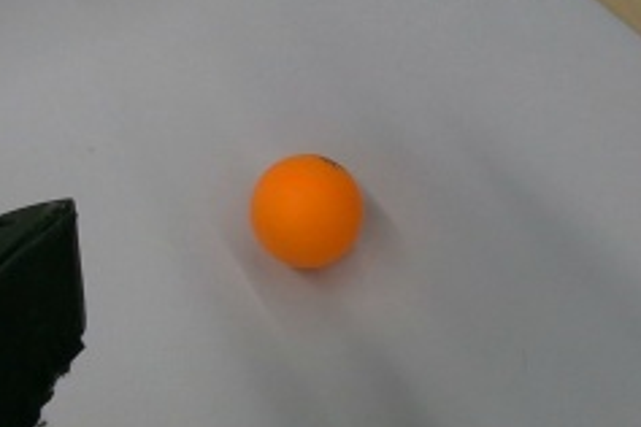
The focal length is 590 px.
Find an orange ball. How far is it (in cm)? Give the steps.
Location: (306, 195)
Edges: (306, 155), (306, 266)
Apparent size = 266 - 155 = 111 px
Real size ≈ 3.7 cm
Depth = focal length × real size / apparent size = 590 × 3.7 / 111 = 19.7 cm
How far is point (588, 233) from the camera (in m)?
0.230
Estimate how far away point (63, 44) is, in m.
0.268
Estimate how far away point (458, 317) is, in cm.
21.2
